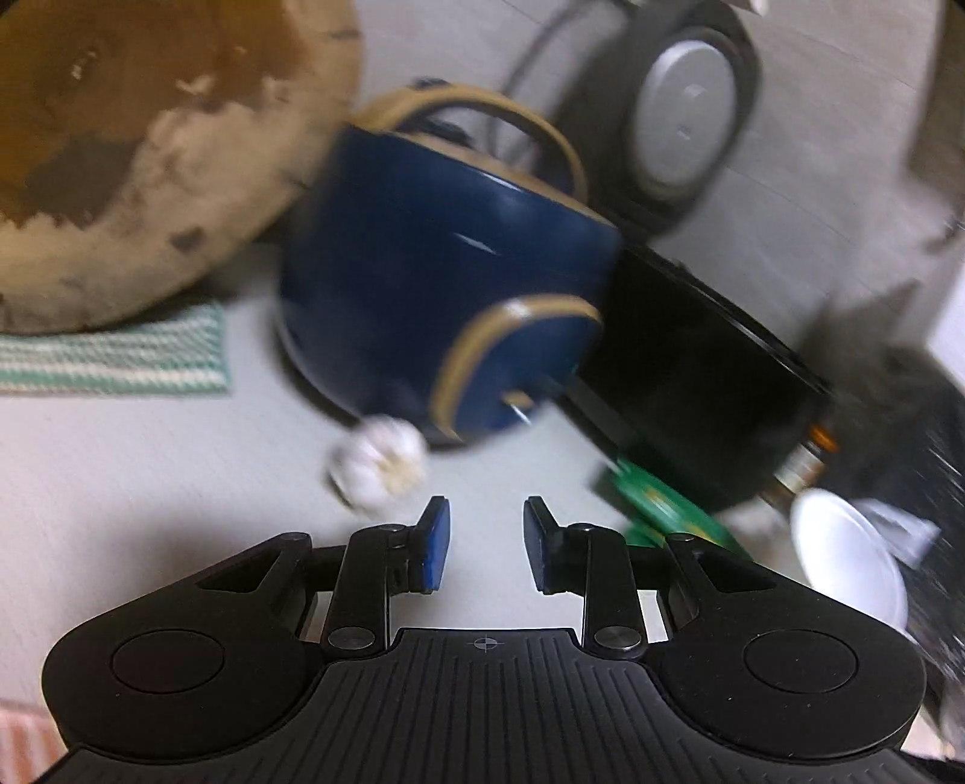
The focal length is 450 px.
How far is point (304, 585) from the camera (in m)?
0.08
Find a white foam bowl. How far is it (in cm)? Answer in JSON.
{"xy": [849, 564], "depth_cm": 27.7}
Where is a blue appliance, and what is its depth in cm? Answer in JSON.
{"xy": [444, 284], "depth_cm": 21.0}
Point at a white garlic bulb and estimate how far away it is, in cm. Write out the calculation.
Location: (380, 461)
Edge pixels: (337, 486), (420, 433)
Span in pixels = √((420 − 337)² + (486 − 433)²) = 98 px
Real span ≈ 5.4 cm
Depth = focal length × real span / span in pixels = 450 × 5.4 / 98 = 24.8 cm
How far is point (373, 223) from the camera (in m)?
0.20
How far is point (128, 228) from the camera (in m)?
0.20
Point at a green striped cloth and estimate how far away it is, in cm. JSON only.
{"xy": [172, 352], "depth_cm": 24.8}
